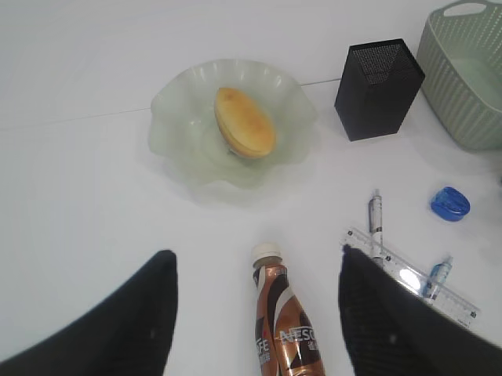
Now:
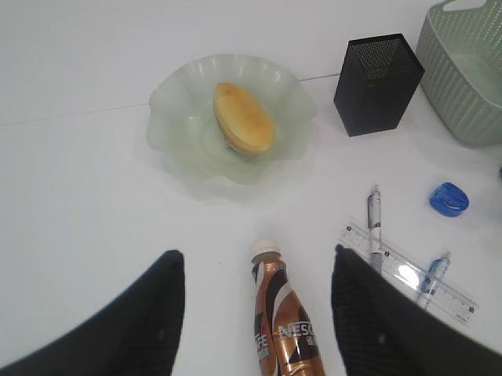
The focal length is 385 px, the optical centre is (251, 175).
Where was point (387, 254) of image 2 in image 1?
[388, 258]
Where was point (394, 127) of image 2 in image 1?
[395, 131]
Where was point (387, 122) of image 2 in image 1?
[388, 127]
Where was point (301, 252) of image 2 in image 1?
[302, 257]
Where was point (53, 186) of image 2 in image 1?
[55, 191]
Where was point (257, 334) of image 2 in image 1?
[258, 339]
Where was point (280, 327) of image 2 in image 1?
[281, 331]
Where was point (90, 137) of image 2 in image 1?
[92, 141]
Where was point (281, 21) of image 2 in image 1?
[282, 26]
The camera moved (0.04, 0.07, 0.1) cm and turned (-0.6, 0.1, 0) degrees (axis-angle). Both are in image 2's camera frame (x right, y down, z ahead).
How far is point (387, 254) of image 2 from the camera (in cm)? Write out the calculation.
Same point in image 1: (388, 258)
Lens distortion: small
With the camera's turn undone = (388, 258) rotated by (0.6, -0.1, 0) degrees = (387, 254)
Shift in x = 387 - 387 = 0 px, too small to triangulate
Depth by eye ≈ 44.6 cm
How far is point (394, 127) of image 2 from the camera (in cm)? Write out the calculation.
Same point in image 1: (395, 131)
Lens distortion: small
With the camera's turn undone = (395, 131) rotated by (0.6, -0.1, 0) degrees = (394, 127)
Shift in x = 394 - 394 = 0 px, too small to triangulate
Depth by eye ≈ 55.1 cm
